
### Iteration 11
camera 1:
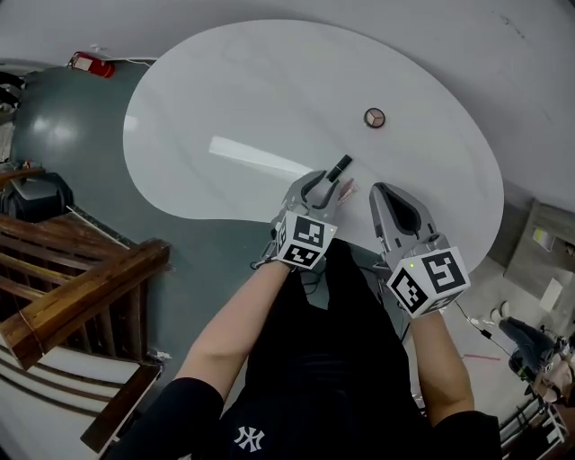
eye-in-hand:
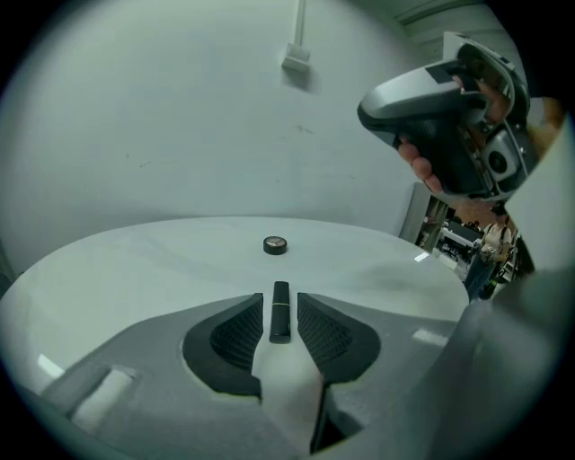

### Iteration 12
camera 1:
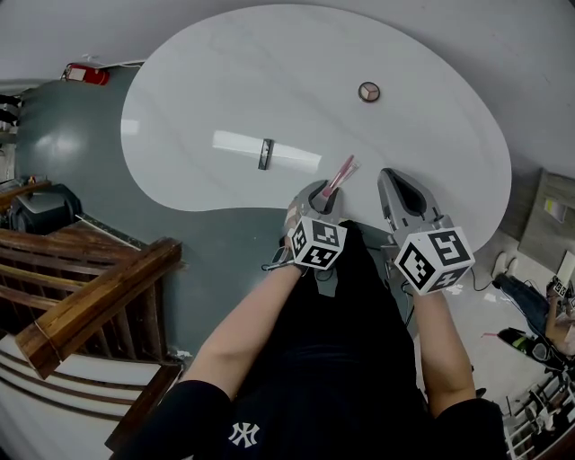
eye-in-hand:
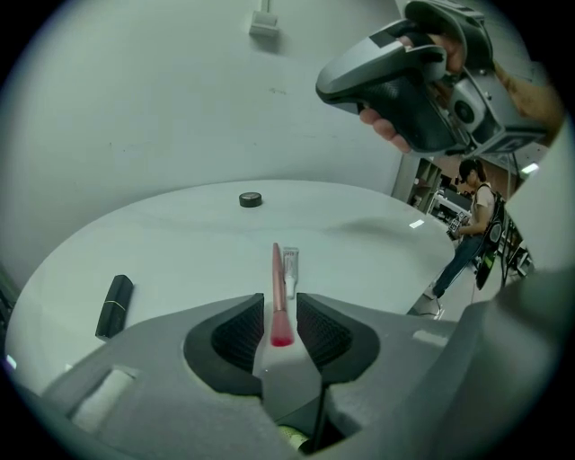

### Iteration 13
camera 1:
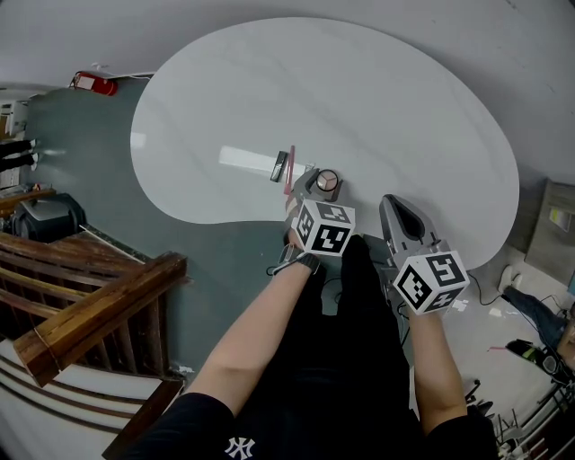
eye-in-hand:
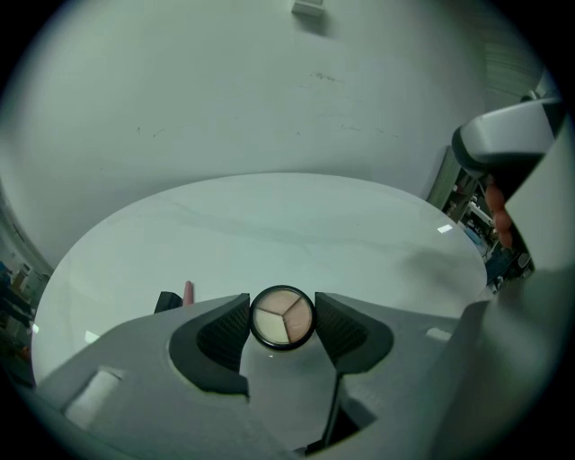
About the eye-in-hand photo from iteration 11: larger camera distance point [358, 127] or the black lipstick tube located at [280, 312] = point [358, 127]
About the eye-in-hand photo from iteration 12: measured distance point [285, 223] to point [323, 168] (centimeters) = 46.0
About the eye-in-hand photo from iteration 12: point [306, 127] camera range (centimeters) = 45.3
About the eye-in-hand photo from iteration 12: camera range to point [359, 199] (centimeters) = 38.1
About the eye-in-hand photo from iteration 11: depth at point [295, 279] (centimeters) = 21.1
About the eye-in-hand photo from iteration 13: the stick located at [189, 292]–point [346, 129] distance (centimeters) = 59.4
